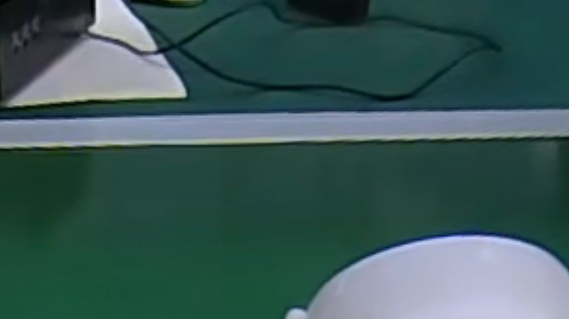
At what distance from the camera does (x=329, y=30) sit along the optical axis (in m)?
0.934

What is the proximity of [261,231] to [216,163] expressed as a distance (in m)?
0.095

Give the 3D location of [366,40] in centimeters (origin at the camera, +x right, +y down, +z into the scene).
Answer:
(6.7, -9.8, 91.9)

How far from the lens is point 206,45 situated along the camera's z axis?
871mm

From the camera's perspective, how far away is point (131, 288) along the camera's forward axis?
4.203ft

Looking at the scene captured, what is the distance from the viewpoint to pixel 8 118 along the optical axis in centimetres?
78.9

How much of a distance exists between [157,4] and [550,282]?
660mm

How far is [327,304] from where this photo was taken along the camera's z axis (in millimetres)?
411

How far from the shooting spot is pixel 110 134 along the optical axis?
0.811 meters

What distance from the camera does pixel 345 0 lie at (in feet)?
3.276

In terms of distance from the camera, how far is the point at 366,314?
0.397m

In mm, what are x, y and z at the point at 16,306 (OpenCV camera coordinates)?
(-307, 169, 1250)

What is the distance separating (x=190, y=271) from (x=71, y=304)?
0.144 metres

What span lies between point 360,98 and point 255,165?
0.470m

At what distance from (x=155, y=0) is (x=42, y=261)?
0.398 m

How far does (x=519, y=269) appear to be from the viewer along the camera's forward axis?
0.412m

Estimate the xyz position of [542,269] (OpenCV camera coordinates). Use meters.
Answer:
(0.094, 0.040, 0.418)
